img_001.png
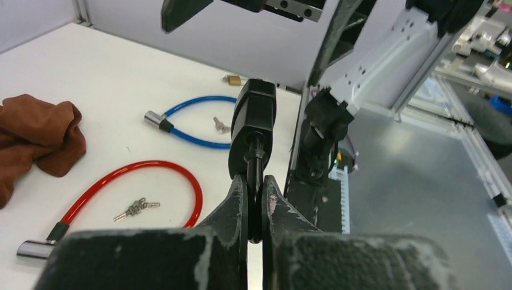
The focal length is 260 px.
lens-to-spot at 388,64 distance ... 449 millimeters
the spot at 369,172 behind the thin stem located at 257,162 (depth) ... 458 millimeters
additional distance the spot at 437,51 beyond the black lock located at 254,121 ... 524 millimeters
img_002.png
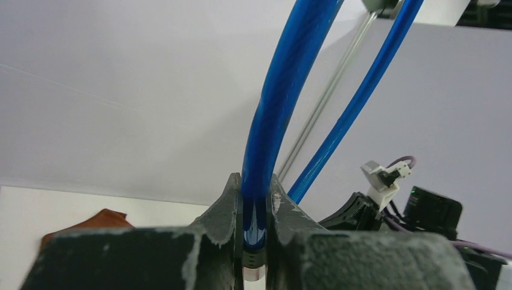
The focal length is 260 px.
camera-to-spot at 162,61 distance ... 653 millimeters
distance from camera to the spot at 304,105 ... 1056 millimeters
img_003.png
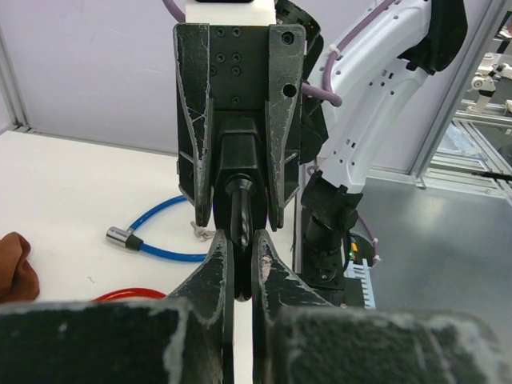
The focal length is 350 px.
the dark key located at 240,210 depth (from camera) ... 136 millimeters
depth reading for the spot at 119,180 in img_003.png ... 713 millimeters
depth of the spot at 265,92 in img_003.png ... 215 millimeters
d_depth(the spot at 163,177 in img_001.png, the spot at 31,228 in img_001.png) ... 105 millimeters
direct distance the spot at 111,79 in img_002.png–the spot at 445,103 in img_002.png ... 955 millimeters
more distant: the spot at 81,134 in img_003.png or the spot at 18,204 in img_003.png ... The spot at 81,134 in img_003.png
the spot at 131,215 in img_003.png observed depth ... 640 millimeters
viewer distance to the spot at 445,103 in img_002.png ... 813 millimeters
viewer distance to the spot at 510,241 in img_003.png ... 710 millimeters
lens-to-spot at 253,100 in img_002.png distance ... 886 millimeters
